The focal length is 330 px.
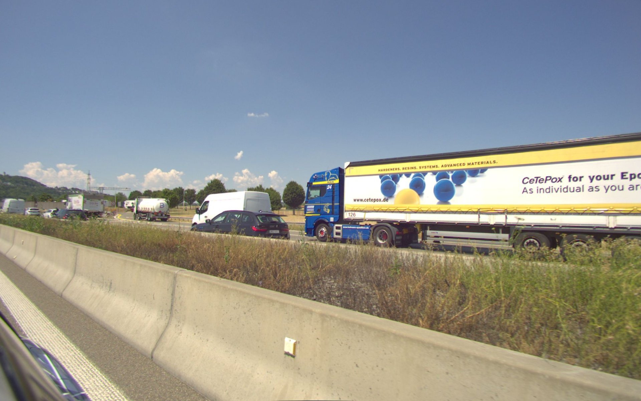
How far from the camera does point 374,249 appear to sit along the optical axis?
14.1m

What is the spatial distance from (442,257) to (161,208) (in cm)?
4576

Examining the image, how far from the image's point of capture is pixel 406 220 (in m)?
14.4

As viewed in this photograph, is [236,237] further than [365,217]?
No

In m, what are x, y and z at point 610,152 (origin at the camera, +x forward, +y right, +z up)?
(10.20, 9.05, 1.38)

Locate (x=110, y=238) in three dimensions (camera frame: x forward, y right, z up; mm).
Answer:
(7532, -4631, -864)

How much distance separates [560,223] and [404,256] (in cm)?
511

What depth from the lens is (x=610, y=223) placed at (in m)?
10.2

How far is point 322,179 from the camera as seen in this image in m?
17.8

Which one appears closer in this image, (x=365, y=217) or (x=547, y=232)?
(x=547, y=232)

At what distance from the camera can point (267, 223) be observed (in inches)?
415

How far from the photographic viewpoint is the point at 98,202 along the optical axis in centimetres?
4765

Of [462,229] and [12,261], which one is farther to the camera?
[462,229]

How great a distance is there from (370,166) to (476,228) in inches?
210

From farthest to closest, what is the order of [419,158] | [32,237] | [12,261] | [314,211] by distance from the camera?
[314,211]
[419,158]
[12,261]
[32,237]

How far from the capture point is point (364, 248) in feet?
47.7

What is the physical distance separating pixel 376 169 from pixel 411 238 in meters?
3.48

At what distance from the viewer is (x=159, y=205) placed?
4842 centimetres

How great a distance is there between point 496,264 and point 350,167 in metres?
8.35

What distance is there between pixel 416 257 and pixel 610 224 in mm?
5781

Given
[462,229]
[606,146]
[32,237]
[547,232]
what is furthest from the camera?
[462,229]

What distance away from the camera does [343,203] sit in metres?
16.7

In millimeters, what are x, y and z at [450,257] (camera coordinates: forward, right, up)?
(12059, 4897, -2046)
